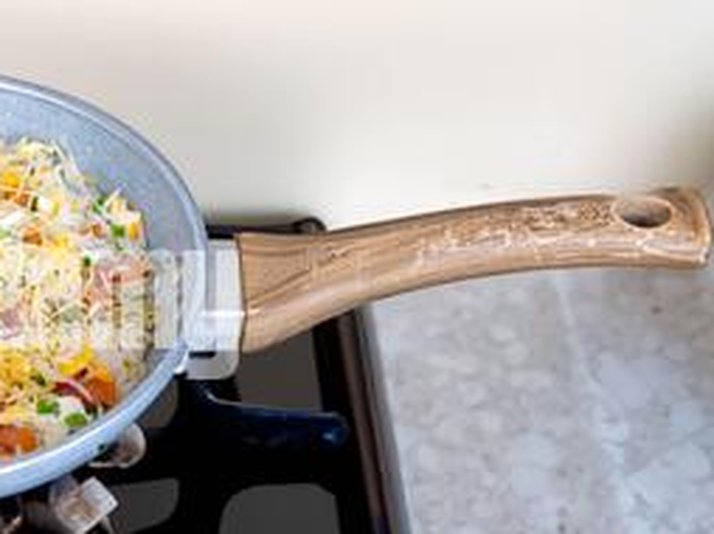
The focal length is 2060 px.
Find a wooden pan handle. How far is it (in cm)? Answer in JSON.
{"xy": [462, 251], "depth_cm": 80.9}
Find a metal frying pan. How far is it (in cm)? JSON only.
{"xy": [172, 223], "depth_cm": 86.1}
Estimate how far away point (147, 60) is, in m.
0.95
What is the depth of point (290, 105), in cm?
97.3
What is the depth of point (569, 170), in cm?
100.9
